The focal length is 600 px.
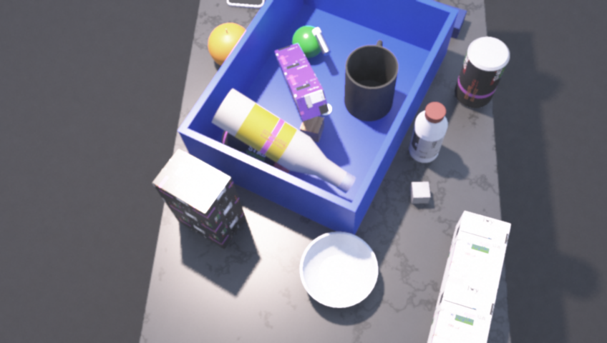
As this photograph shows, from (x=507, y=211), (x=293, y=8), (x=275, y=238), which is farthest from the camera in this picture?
(x=507, y=211)

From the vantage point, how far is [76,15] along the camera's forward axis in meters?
1.998

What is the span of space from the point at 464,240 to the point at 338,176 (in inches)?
8.18

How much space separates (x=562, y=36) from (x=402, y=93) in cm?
107.4

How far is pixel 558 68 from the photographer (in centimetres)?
182.3

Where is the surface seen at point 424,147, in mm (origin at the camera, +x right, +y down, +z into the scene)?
(195, -39, 956)

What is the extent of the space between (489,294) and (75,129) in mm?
1396

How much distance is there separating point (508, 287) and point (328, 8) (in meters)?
0.886

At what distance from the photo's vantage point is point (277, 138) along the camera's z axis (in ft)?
2.884

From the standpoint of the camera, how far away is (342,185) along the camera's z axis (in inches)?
35.76

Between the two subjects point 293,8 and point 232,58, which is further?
point 293,8

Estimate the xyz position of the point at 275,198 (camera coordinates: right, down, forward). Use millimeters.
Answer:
(-46, 44, 964)

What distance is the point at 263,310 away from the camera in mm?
910

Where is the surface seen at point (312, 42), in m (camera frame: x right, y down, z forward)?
(0.016, -0.229, 1.055)

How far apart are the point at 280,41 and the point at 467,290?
570 millimetres

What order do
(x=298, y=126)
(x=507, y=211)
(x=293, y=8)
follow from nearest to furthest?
(x=298, y=126), (x=293, y=8), (x=507, y=211)

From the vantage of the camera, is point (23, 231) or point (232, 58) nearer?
point (232, 58)

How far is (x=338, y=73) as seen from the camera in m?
1.084

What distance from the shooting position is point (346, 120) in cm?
104.1

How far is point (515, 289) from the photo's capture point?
1543 millimetres

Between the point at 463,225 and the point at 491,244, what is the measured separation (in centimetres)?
4.7

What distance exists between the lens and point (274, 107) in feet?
3.475

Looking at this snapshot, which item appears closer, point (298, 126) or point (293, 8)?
point (298, 126)
